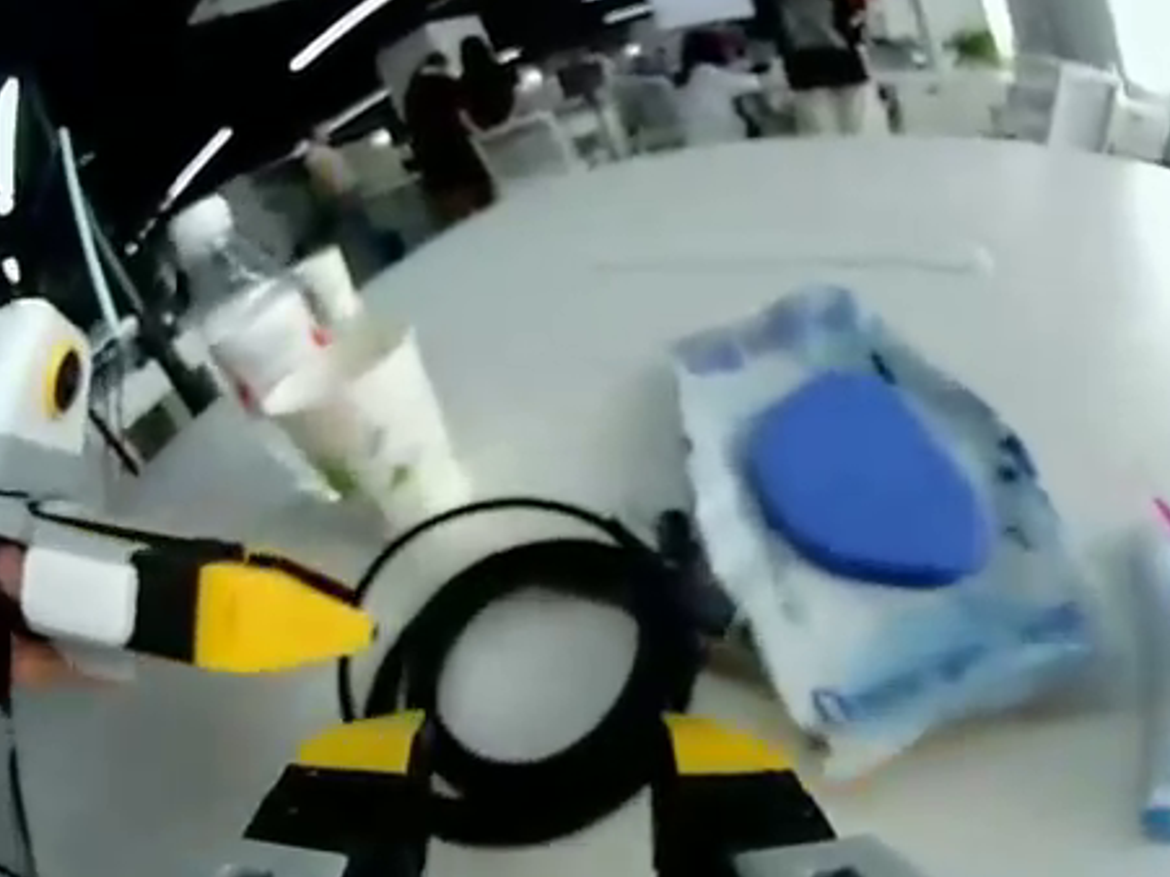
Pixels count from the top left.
Operator: Looking at the picture, what's the actual width of the cup at (361, 406)?
Robot: I'd put it at 56 millimeters.
Operator: From where this photo was taken, how far away is the cup at (361, 406)?
Robot: Approximately 197 millimeters.
